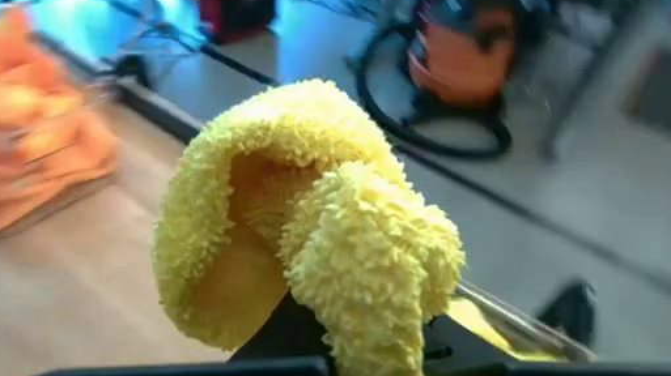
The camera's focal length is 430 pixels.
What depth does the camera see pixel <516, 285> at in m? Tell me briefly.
The range from the camera to pixel <516, 285> is 1.53 m.
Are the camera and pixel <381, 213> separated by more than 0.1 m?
No.
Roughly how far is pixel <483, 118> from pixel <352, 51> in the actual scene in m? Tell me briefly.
The Euclidean distance from pixel <483, 118> to pixel <352, 51> measures 0.93 m.
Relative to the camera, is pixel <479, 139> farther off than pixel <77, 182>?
Yes.
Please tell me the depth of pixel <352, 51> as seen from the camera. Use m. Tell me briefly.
The depth at pixel <352, 51> is 2.72 m.
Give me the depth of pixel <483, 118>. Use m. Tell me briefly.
The depth of pixel <483, 118> is 2.30 m.
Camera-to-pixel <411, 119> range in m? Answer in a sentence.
From where the picture was taken, pixel <411, 119> is about 2.20 m away.
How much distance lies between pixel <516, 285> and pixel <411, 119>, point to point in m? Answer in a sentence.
The real-world distance between pixel <516, 285> and pixel <411, 119> is approximately 1.00 m.
